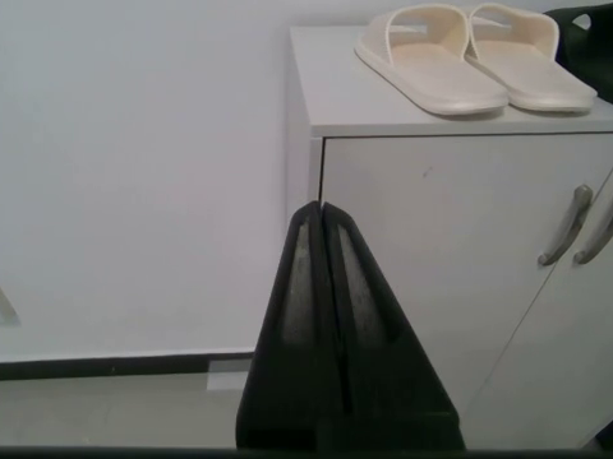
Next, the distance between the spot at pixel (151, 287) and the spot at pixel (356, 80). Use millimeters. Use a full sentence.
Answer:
Taking depth into account, the spot at pixel (151, 287) and the spot at pixel (356, 80) are 516mm apart.
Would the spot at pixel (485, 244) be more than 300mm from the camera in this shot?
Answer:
Yes.
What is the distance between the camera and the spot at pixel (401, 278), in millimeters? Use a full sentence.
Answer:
The photo places the spot at pixel (401, 278) at a depth of 373mm.
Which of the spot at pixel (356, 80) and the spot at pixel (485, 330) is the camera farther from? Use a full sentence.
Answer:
Comparing how far the spot at pixel (356, 80) and the spot at pixel (485, 330) are from the camera, the farther is the spot at pixel (485, 330).
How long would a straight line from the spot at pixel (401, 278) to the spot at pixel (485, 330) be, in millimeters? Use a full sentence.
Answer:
The spot at pixel (401, 278) and the spot at pixel (485, 330) sit about 142mm from each other.
